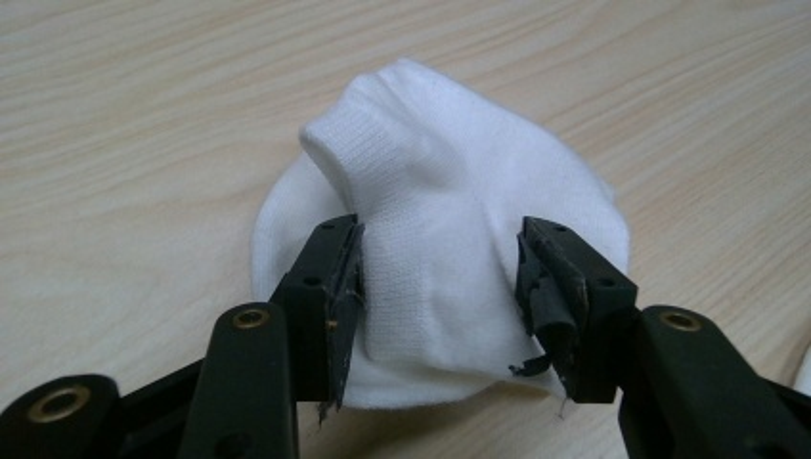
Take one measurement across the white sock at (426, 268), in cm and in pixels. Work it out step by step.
True span ≈ 8.3 cm
Endpoints: (354, 405), (510, 113)
Span in pixels = √((510 − 354)² + (405 − 113)²) = 331 px
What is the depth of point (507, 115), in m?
0.112
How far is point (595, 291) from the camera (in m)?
0.068
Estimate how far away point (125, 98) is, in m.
0.131
